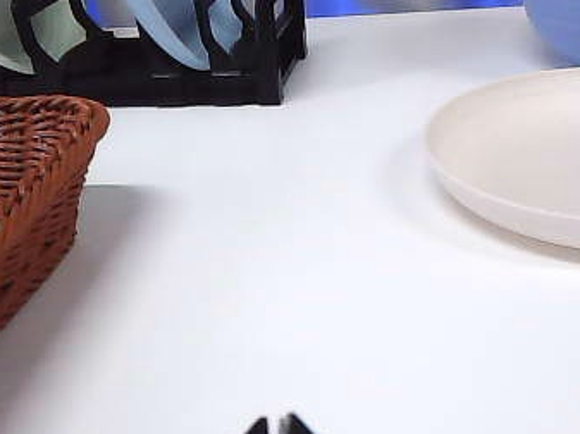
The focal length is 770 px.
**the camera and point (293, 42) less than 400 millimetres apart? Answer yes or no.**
no

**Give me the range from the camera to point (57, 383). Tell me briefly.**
Seen from the camera, point (57, 383) lies at a depth of 318 millimetres.

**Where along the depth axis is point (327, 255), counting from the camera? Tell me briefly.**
In this image, the depth of point (327, 255) is roughly 389 millimetres.

